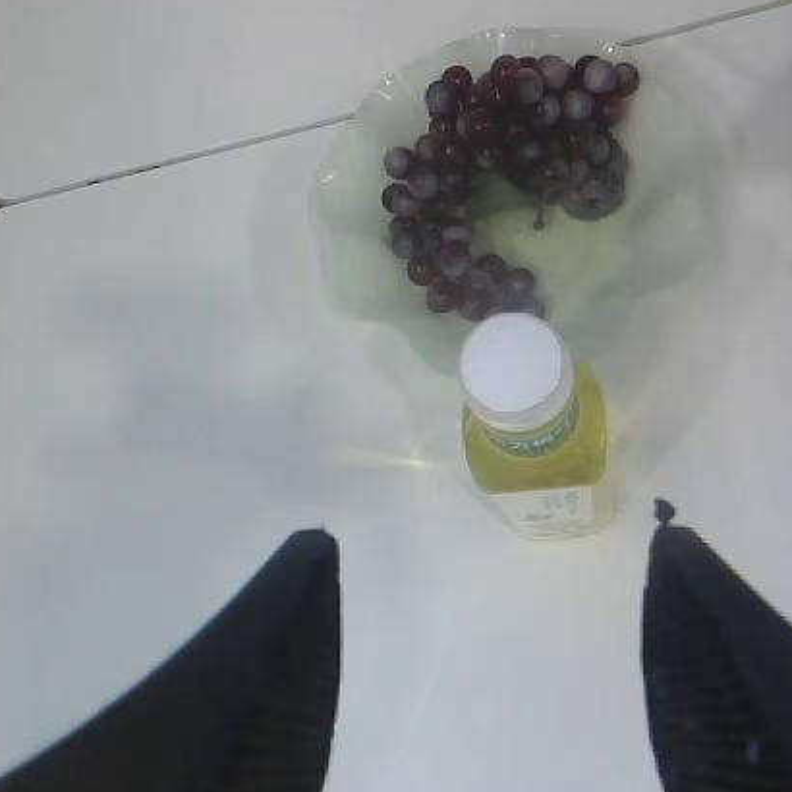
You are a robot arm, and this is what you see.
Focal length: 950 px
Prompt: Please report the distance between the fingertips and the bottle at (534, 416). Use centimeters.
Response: 21.8cm

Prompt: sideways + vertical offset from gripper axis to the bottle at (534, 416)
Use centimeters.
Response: right by 1.8cm, down by 7.1cm

